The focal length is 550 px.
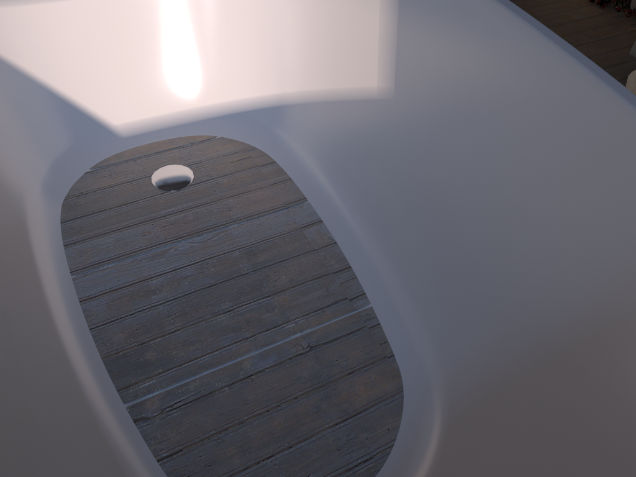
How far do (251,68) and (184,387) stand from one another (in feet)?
3.35

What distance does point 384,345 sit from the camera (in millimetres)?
1264

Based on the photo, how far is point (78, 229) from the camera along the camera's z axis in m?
1.46

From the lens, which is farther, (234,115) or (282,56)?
(234,115)

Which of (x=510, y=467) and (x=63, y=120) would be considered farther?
(x=63, y=120)

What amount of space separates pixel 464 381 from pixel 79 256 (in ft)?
3.21

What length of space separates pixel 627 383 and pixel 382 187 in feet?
2.52

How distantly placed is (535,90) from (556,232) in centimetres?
25

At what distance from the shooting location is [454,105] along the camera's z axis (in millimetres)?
1143

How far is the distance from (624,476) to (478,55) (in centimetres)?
76

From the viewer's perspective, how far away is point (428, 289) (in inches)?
48.8

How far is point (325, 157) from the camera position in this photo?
1.59 meters

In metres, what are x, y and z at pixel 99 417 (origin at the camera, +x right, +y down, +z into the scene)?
(-0.43, 0.35, 1.09)

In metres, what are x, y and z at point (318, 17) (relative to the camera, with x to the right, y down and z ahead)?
(0.00, -0.61, 1.52)

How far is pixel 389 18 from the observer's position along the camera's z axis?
129cm

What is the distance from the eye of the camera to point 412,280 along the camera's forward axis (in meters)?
1.29

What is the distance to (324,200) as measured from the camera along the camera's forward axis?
156 cm

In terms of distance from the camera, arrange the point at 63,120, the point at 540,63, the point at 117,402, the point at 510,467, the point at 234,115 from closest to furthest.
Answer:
the point at 510,467 → the point at 540,63 → the point at 117,402 → the point at 63,120 → the point at 234,115

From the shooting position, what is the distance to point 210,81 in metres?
1.77

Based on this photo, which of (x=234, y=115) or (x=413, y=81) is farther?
(x=234, y=115)

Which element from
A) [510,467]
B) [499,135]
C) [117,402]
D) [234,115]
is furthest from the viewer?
[234,115]

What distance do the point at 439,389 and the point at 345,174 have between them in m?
0.64

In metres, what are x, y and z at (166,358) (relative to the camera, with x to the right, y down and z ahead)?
(-0.33, 0.26, 1.21)
